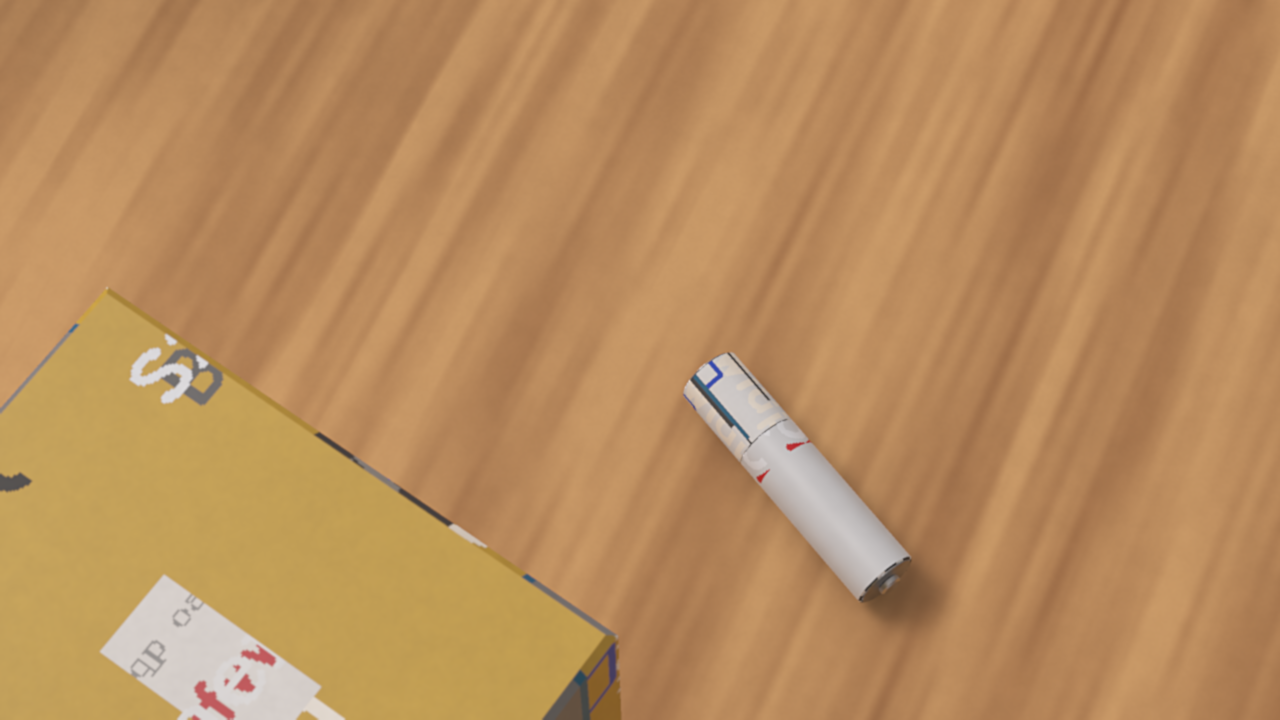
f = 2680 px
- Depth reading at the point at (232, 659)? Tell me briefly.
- 9.4 inches, roughly.
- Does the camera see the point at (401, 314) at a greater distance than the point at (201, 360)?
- Yep
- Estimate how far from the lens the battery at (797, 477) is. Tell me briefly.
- Estimated at 16.2 inches.
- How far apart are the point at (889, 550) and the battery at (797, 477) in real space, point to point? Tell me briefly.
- About 0.7 inches, straight-line.
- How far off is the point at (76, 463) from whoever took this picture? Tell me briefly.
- Roughly 9.7 inches.
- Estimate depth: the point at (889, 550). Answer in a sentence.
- The camera is 16.0 inches from the point at (889, 550).
